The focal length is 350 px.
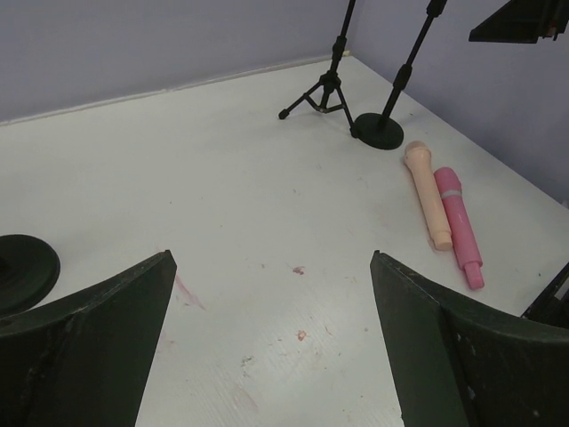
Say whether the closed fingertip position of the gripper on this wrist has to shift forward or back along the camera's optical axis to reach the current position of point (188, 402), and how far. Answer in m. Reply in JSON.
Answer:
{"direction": "forward", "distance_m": 0.210}

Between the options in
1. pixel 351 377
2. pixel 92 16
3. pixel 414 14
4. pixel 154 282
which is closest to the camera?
pixel 154 282

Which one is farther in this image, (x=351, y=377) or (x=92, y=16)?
(x=92, y=16)

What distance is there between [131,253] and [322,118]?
0.47 metres

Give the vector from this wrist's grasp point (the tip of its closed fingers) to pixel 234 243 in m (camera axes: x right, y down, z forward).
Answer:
(-0.069, 0.018, 0.348)

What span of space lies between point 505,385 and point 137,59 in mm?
738

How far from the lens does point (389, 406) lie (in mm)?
392

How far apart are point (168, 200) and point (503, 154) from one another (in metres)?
0.73

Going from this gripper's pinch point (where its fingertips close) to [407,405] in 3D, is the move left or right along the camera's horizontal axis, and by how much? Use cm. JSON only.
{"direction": "right", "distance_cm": 4.4}

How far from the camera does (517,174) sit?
73.7 cm

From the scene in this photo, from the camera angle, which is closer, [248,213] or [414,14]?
[248,213]

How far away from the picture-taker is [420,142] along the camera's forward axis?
2.183ft

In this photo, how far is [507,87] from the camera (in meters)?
0.73

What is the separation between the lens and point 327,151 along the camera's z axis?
670 mm

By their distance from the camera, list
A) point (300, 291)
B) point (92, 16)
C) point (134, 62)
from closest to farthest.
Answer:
point (300, 291) < point (92, 16) < point (134, 62)

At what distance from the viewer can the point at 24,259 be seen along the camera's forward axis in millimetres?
412

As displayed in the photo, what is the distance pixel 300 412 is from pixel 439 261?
0.32 m

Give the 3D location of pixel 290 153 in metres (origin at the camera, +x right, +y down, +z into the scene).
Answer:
(0.006, -0.119, 0.646)

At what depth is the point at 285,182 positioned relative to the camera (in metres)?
0.59

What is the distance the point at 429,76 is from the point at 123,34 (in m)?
0.69

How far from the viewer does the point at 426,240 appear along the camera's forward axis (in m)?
0.57

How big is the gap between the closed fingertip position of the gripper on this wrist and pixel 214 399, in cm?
28.6

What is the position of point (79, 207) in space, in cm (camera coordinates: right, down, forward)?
(-29.3, -1.4, 48.8)

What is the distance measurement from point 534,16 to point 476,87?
40.2cm

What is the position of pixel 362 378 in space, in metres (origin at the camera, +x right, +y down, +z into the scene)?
(0.089, 0.189, 0.407)

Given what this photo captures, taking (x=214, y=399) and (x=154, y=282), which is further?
(x=214, y=399)

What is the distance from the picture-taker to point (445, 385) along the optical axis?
0.268 feet
